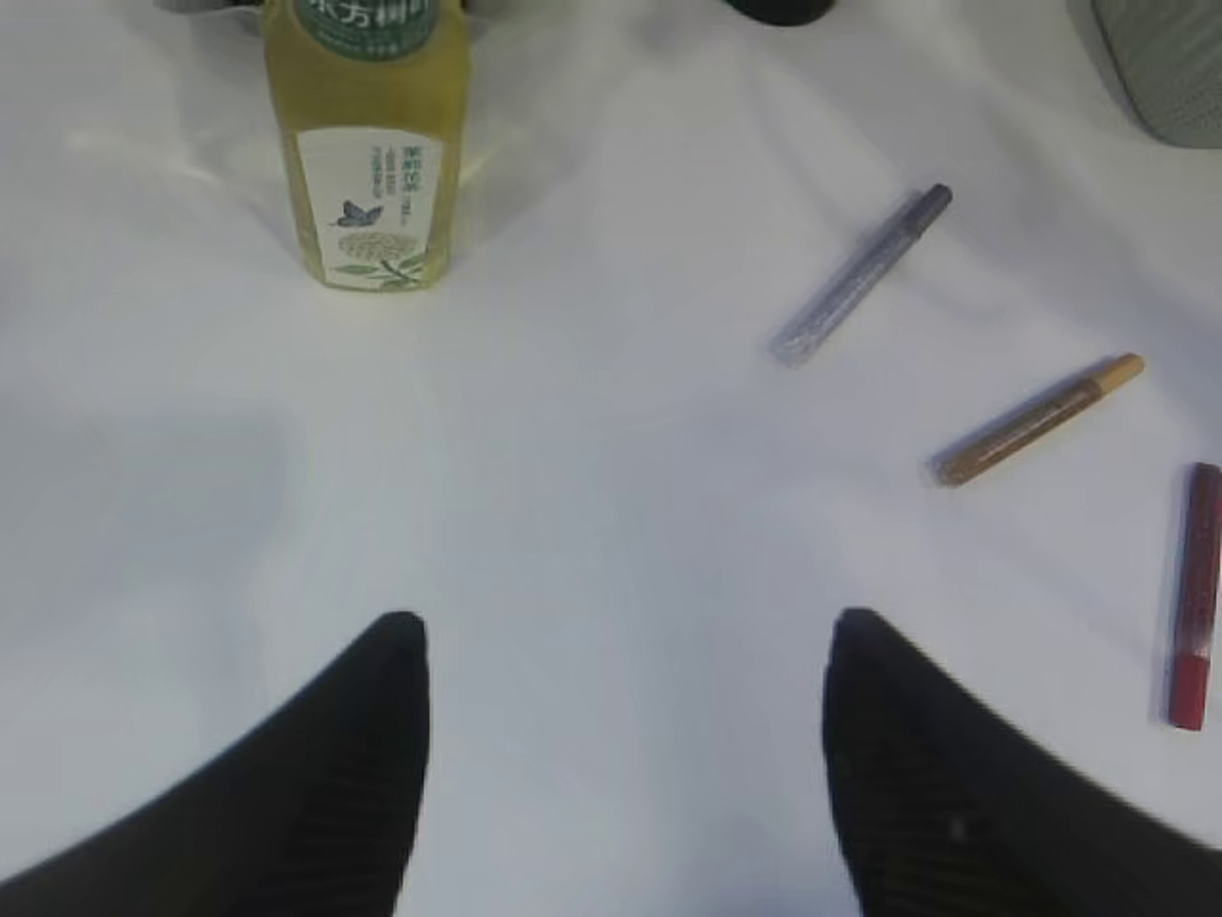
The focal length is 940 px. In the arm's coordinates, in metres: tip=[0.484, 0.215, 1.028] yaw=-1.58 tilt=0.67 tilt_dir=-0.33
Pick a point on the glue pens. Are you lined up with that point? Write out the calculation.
Glue pens: at (1037, 419)
Going straight down, the gripper lands at: (454, 676)
Error right in the image: about 0.267 m
Error up in the image: about 0.120 m
Image right, in the arm's axes = (cos(yaw), sin(yaw)) = (cos(-1.58), sin(-1.58)) = (-0.009, -1.000)
Image up, in the arm's axes = (-sin(yaw), cos(yaw)) = (1.000, -0.009)
Move = error right * image right + error up * image up = 0.267 * (-0.009, -1.000) + 0.120 * (1.000, -0.009) = (0.118, -0.268) m
New position = tip + move = (0.484, 0.215) + (0.118, -0.268) = (0.602, -0.053) m
Length of the move = sqrt(0.118^2 + (-0.268)^2) = 0.293 m
Lined up (within 0.02 m)? 0.293 >= 0.02, so no
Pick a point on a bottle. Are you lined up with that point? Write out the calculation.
Bottle: at (369, 142)
Going straight down, the gripper lands at: (454, 676)
Error right in the image: about -0.043 m
Error up in the image: about 0.157 m
Image right, in the arm's axes = (cos(yaw), sin(yaw)) = (cos(-1.58), sin(-1.58)) = (-0.009, -1.000)
Image up, in the arm's axes = (-sin(yaw), cos(yaw)) = (1.000, -0.009)
Move = error right * image right + error up * image up = -0.043 * (-0.009, -1.000) + 0.157 * (1.000, -0.009) = (0.157, 0.042) m
New position = tip + move = (0.484, 0.215) + (0.157, 0.042) = (0.641, 0.257) m
Length of the move = sqrt(0.157^2 + 0.042^2) = 0.163 m
Lined up (within 0.02 m)? 0.163 >= 0.02, so no
